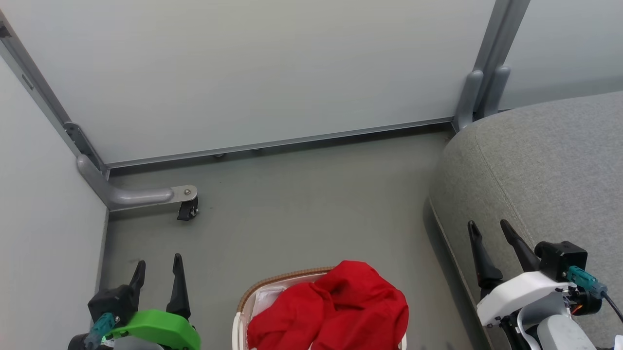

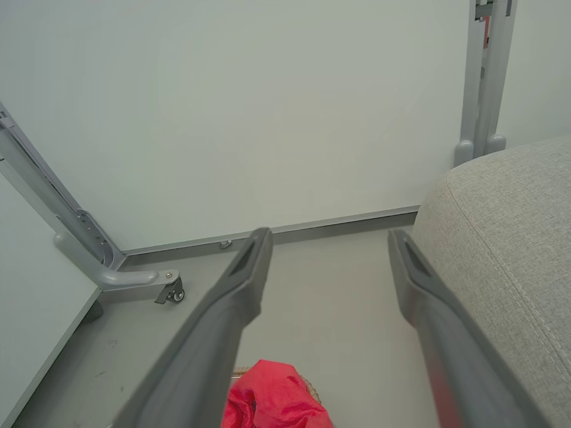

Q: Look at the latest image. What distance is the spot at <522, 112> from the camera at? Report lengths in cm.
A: roughly 54.0 cm
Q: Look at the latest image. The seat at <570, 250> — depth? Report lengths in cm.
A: roughly 20.6 cm
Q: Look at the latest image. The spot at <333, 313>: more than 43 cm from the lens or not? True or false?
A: true
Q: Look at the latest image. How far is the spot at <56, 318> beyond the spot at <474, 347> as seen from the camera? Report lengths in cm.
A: roughly 60.3 cm
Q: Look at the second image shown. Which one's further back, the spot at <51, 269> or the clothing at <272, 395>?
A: the spot at <51, 269>
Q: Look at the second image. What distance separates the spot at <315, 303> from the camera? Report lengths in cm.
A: roughly 65.6 cm
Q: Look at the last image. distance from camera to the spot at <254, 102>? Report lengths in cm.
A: roughly 59.4 cm
